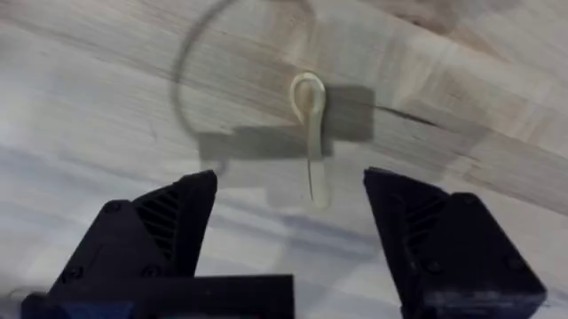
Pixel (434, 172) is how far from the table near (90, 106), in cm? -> 26.6 cm
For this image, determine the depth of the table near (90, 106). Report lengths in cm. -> 23.4 cm
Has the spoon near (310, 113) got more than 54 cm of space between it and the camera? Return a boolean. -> False
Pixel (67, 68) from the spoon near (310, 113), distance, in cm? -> 17.1 cm
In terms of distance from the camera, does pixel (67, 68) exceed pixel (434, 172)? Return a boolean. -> False
